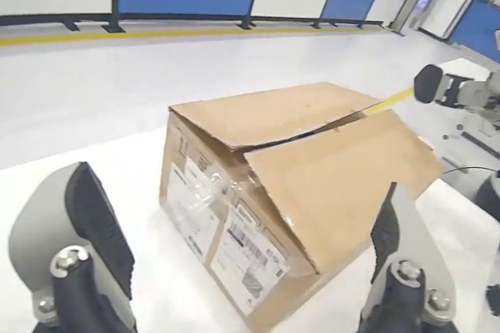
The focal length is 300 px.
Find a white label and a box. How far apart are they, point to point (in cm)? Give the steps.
White label: at (246, 263), depth ~ 30.2 cm
Box: at (274, 187), depth ~ 25.7 cm
Difference across the image ~ 8.3 cm
Depth difference = 30.2 - 25.7 = 4.5 cm
Distance = sqrt(difference across the image**2 + depth difference**2) = sqrt(8.3**2 + 4.5**2) = 9.4 cm
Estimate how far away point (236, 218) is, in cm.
29.0
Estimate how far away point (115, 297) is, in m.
0.085
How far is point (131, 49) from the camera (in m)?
2.219
